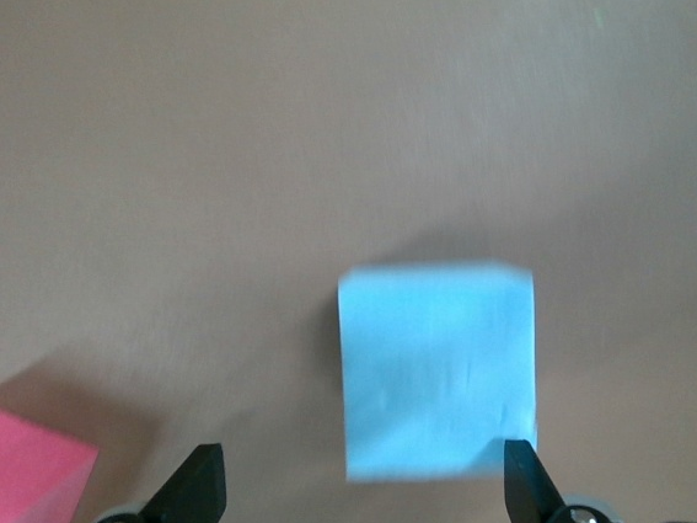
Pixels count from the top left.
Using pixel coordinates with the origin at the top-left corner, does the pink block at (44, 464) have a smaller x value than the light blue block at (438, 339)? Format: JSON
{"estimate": "yes"}
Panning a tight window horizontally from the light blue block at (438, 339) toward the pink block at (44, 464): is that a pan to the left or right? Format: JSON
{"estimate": "left"}
